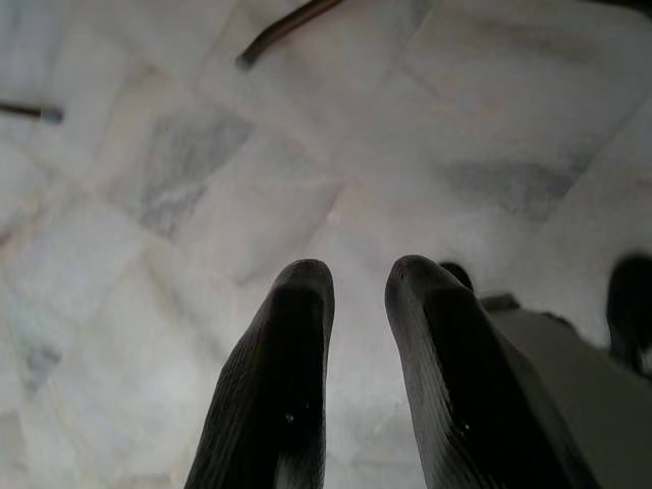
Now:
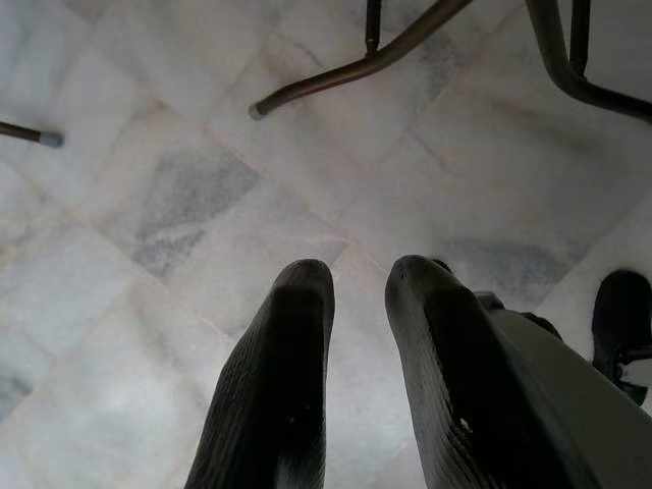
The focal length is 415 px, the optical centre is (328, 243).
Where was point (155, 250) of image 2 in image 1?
[160, 211]
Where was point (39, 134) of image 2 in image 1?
[39, 113]
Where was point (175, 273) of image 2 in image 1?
[182, 232]
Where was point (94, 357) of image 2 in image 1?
[114, 321]
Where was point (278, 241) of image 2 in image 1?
[277, 189]
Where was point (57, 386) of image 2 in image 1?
[84, 352]
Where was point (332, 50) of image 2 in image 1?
out of view
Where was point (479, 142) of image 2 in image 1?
[468, 64]
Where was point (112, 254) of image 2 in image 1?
[120, 220]
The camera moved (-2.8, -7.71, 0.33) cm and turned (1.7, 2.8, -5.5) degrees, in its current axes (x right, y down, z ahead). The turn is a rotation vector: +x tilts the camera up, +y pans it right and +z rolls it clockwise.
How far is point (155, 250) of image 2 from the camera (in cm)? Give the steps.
In image 1: (160, 211)
Lens distortion: small
Without the rotation = (160, 211) rotated by (-1.7, -2.8, 5.5) degrees = (140, 206)
Disparity in y = 206 - 250 = -44 px
Pixels from centre = 206 - 243 = -37 px
Depth = (focal length · move down - pixels from centre · move ahead) / disparity = (415 · (-7.71) - (-37) · 0.33) / (-44) = (-3199.65 - (-12.21)) / (-44) = -3187.44 / (-44) = 72.4 cm
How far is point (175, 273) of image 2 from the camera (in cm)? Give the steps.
In image 1: (182, 232)
Lens distortion: small
Without the rotation = (182, 232) rotated by (-1.7, -2.8, 5.5) degrees = (160, 229)
Disparity in y = 229 - 273 = -44 px
Pixels from centre = 229 - 243 = -14 px
Depth = (focal length · move down - pixels from centre · move ahead) / disparity = (415 · (-7.71) - (-14) · 0.33) / (-44) = (-3199.65 - (-4.62)) / (-44) = -3195.03 / (-44) = 72.6 cm
